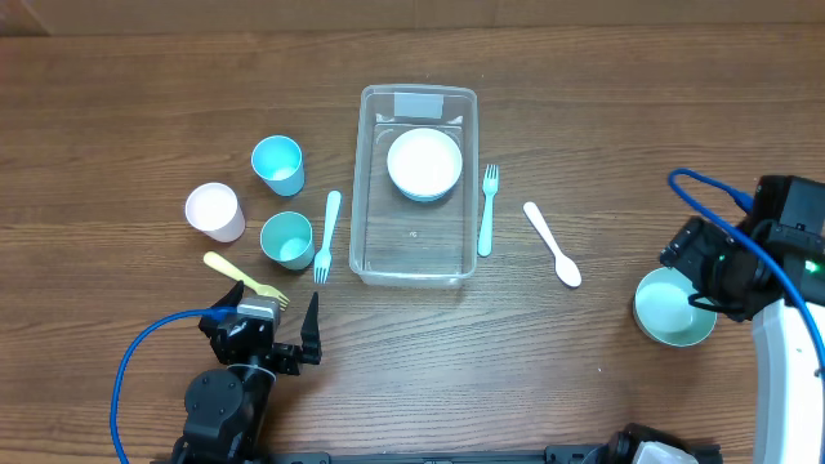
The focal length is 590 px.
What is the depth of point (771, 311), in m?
0.486
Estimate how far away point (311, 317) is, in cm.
71.7
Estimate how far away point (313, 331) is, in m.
0.696
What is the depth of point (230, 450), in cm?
59.7
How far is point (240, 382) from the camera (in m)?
0.589
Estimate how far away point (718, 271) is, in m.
0.622
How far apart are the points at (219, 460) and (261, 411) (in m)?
0.066
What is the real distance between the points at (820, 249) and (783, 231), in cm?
3.6
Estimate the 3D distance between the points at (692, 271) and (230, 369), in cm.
51.7
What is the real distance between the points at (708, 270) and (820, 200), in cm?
13.6
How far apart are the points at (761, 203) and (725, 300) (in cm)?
14.0
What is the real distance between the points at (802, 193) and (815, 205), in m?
0.015
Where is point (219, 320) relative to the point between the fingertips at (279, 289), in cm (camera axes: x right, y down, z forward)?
-6.0, 3.2, -5.4
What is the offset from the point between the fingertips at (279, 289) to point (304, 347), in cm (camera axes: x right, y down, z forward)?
4.4, 6.4, -5.6
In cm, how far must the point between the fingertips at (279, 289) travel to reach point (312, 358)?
10.2
